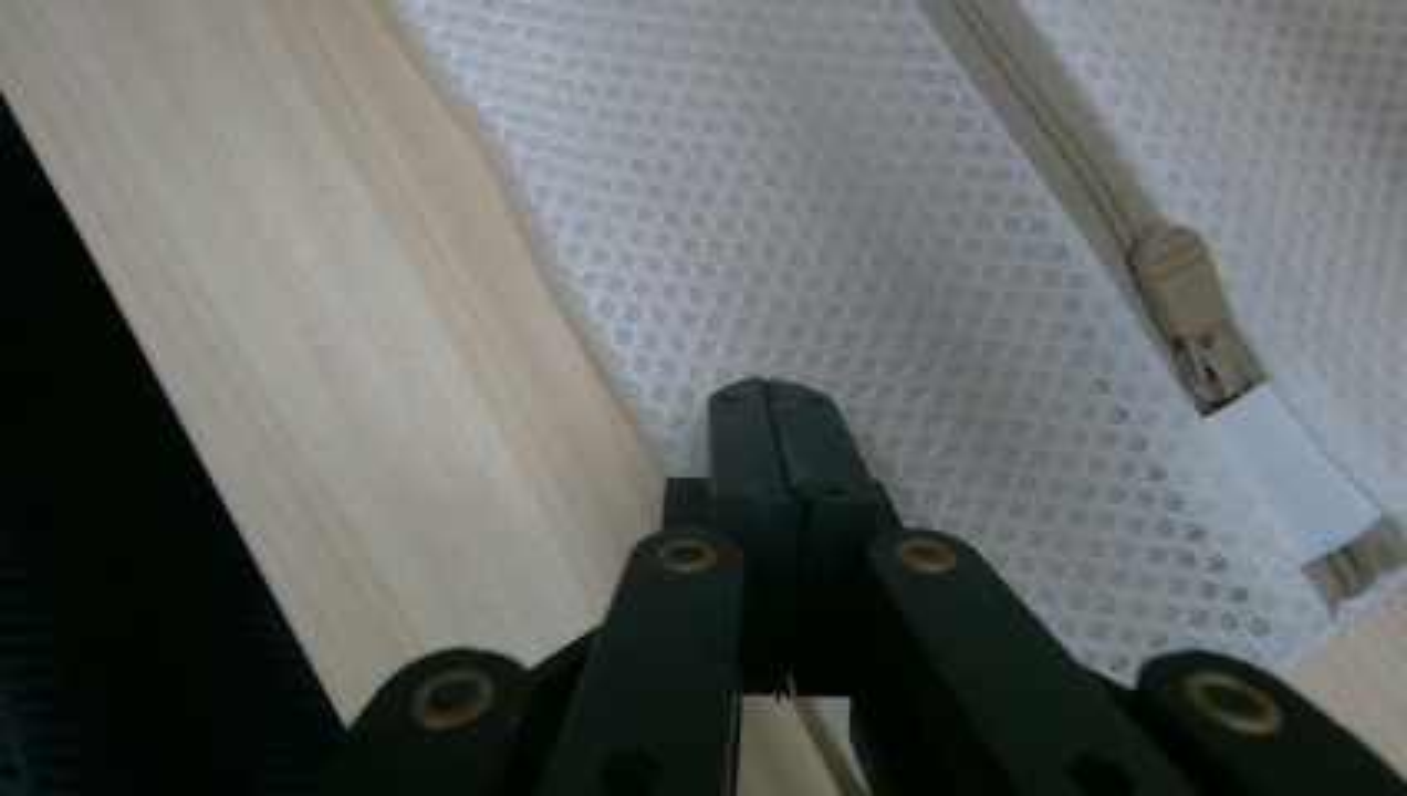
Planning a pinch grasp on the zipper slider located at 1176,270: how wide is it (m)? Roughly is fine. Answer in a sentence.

My estimate is 0.01 metres.

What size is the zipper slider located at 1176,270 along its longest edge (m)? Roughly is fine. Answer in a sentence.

I'd guess 0.03 metres.

